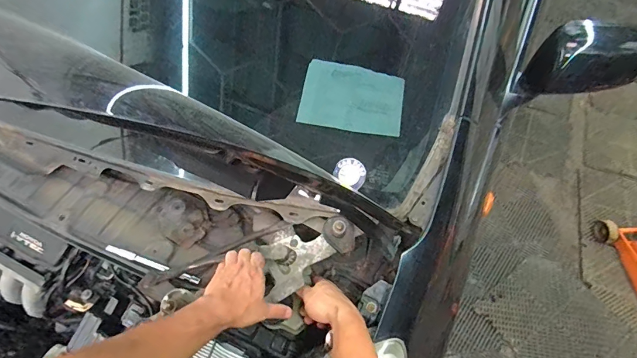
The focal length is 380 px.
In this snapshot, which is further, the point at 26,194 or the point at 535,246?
the point at 535,246

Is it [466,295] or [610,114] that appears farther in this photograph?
[610,114]

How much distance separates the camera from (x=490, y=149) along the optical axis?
0.904 m

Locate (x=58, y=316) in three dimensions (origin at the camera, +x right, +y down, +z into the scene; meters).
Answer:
(-0.610, 0.322, 0.900)

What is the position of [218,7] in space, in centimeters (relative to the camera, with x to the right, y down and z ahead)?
(-57.5, -98.0, 219.7)

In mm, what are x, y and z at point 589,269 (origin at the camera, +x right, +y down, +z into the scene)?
(1132, 381, 1606)

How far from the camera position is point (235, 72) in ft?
7.647

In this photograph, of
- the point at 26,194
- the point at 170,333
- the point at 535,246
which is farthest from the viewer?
the point at 535,246

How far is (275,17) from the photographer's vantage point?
225.2 centimetres

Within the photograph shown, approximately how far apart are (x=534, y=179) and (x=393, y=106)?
1.370 metres

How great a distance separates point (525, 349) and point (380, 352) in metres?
1.071

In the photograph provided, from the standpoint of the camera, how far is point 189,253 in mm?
768

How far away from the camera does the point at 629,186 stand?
180.8 cm

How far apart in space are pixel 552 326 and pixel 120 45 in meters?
2.522

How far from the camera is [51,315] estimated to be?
2.929ft

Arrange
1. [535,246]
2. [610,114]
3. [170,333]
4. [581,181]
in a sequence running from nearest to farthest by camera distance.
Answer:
[170,333]
[535,246]
[581,181]
[610,114]

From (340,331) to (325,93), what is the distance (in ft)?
1.606

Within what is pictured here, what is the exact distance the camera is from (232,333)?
0.731m

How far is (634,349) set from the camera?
1.428 meters

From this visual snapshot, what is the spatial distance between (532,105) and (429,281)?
5.989 ft

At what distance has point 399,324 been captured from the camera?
65.2 cm

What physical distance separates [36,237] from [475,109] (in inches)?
37.47

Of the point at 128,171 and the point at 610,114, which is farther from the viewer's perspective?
the point at 610,114
